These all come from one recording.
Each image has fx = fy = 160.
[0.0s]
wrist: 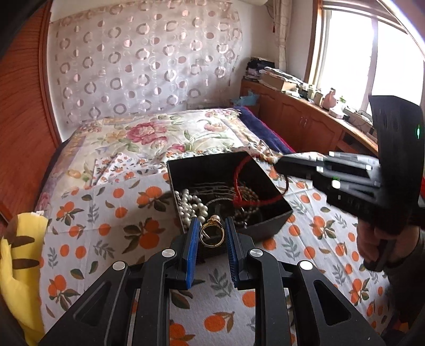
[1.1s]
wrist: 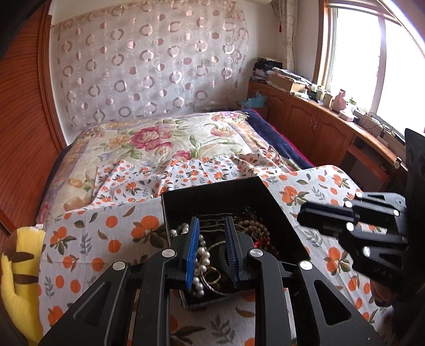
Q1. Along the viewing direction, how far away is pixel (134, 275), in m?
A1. 0.062

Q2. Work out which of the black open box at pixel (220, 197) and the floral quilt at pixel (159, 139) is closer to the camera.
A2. black open box

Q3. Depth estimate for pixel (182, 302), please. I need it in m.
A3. 0.101

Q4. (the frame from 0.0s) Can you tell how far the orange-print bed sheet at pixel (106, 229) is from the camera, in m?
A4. 0.191

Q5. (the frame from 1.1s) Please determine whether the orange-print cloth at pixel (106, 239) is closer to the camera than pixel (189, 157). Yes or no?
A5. yes

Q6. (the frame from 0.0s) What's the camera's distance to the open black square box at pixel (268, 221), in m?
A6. 0.162

